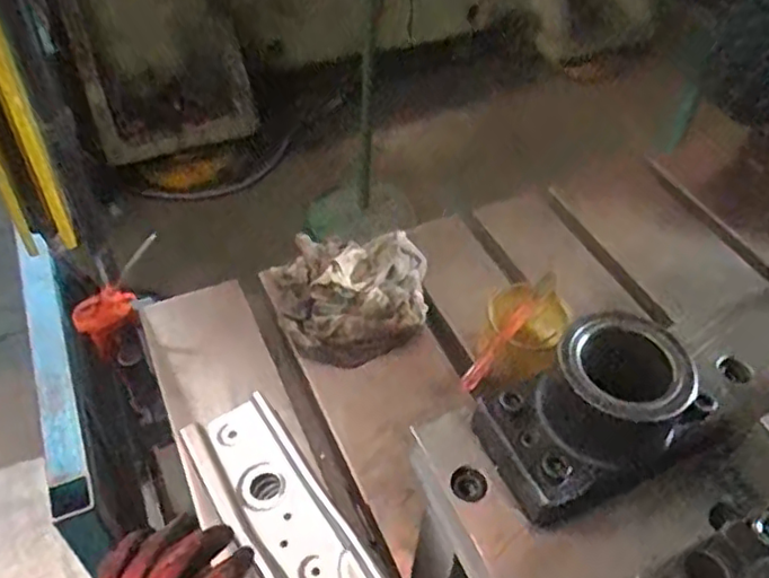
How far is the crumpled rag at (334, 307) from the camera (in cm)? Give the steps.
Opposite edges: (262, 275), (426, 275)
Real size ≈ 18.3 cm
Apparent size = 426 − 262 = 164 px
Focal length ≈ 690 px
Distance = focal length × real size / apparent size = 690 × 18.3 / 164 = 77.0 cm
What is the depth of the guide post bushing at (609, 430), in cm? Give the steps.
Opposite edges: (498, 470), (688, 352)
Real size ≈ 12.4 cm
Apparent size = √((688 − 498)² + (470 − 352)²) = 224 px
Distance = focal length × real size / apparent size = 690 × 12.4 / 224 = 38.2 cm
